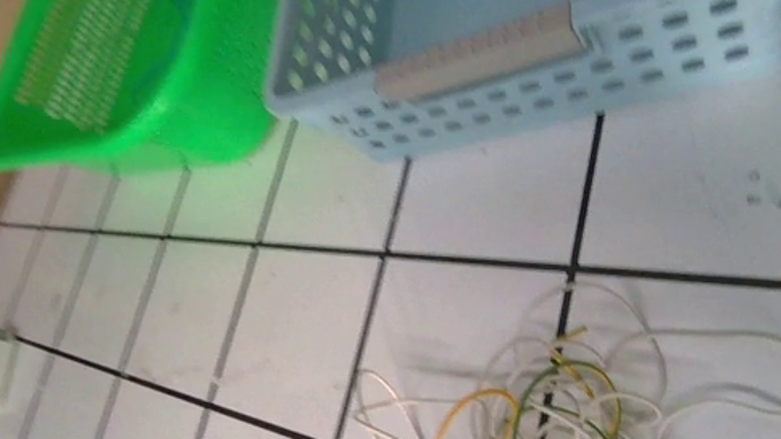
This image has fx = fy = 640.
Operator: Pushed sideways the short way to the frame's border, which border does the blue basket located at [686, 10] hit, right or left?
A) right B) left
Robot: A) right
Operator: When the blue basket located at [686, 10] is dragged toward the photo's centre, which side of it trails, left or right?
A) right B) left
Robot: A) right
